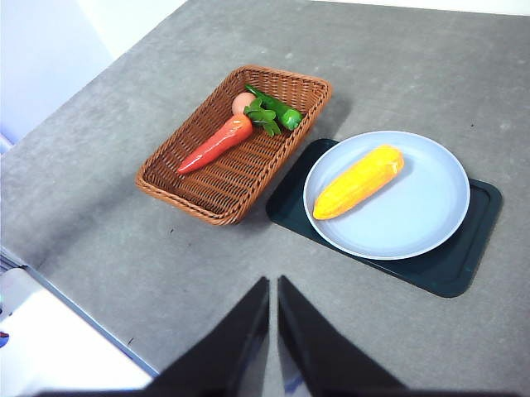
Question: Teleop here, how wide is the yellow-orange corn so I can set the jaws?
A) 22 millimetres
B) 44 millimetres
Answer: B

Question: So how far away from us is the black tray in this picture?
A) 97 millimetres
B) 404 millimetres
C) 198 millimetres
Answer: B

Question: What's your best estimate of how long the yellow-orange corn is?
A) 17 millimetres
B) 68 millimetres
C) 137 millimetres
D) 34 millimetres
Answer: C

Question: Which one is farther, camera-wise: the brown wicker basket or the blue plate?
A) the brown wicker basket
B) the blue plate
Answer: A

Question: Quick one: depth of the yellow-orange corn?
A) 461 millimetres
B) 268 millimetres
Answer: A

